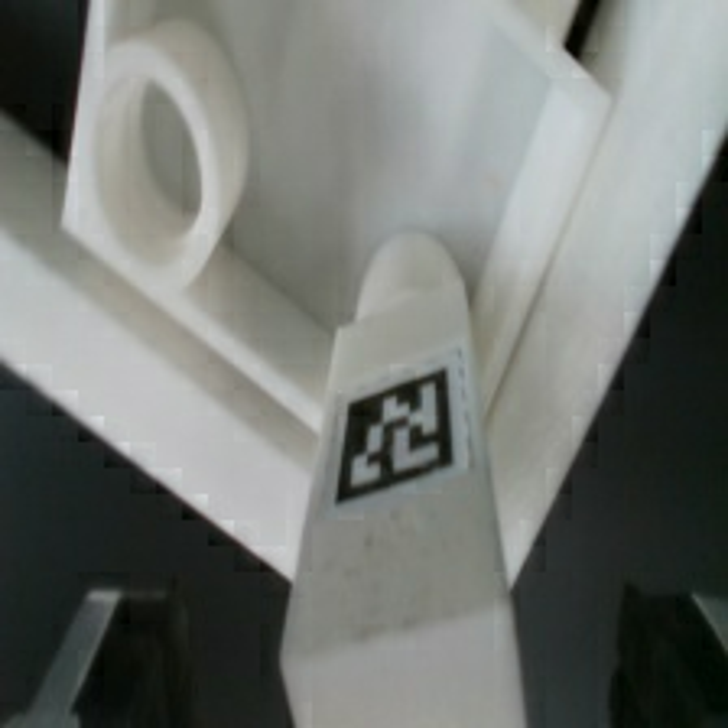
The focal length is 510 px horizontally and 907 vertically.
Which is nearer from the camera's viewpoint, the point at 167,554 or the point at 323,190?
the point at 323,190

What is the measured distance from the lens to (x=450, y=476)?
3.16 inches

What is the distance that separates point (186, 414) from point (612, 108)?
0.11 meters

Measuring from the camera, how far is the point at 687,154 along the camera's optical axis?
107 millimetres

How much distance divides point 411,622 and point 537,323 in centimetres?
6.8

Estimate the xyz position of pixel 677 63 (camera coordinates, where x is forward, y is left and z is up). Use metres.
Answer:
(0.103, -0.062, 0.033)

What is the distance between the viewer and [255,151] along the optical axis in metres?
0.14

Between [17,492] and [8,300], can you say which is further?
[17,492]

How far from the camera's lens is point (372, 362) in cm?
10.9

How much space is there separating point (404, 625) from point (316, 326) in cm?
9.1

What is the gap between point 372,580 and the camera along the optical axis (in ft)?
0.24

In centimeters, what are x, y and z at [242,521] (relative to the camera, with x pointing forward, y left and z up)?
(13.8, 3.4, -2.5)

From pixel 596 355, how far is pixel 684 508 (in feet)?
0.23

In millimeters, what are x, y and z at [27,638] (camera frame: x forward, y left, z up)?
(195, 130, -60)

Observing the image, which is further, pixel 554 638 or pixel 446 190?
pixel 554 638

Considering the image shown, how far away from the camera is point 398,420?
0.09m

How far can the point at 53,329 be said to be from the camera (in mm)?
127

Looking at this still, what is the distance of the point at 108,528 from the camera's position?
179 mm

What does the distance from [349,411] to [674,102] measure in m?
0.07

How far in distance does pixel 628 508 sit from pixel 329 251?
0.10 metres

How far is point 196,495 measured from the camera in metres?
0.14
